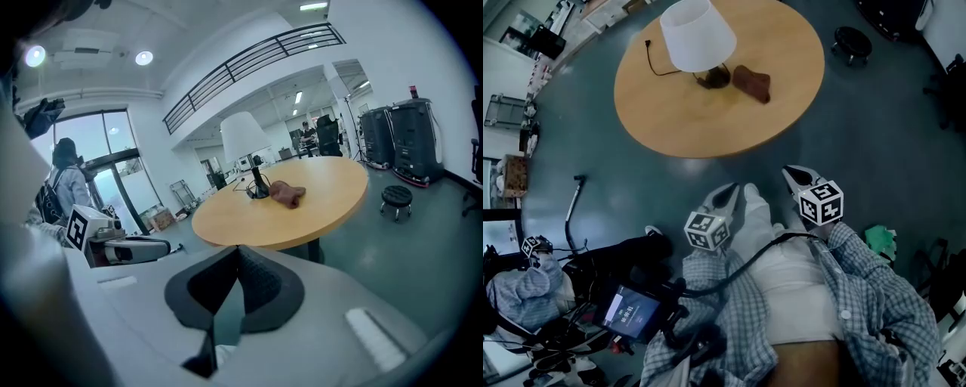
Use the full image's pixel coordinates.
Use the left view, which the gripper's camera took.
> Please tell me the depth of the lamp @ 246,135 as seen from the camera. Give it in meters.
Approx. 0.380 meters.
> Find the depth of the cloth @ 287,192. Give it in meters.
Approx. 0.356 meters.
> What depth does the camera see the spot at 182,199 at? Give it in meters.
Approx. 3.619 meters.
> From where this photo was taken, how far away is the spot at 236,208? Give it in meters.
Approx. 0.478 meters.
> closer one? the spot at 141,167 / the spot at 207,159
The spot at 141,167.
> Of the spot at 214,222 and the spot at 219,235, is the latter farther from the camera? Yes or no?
No.
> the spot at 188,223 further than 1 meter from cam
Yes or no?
Yes.
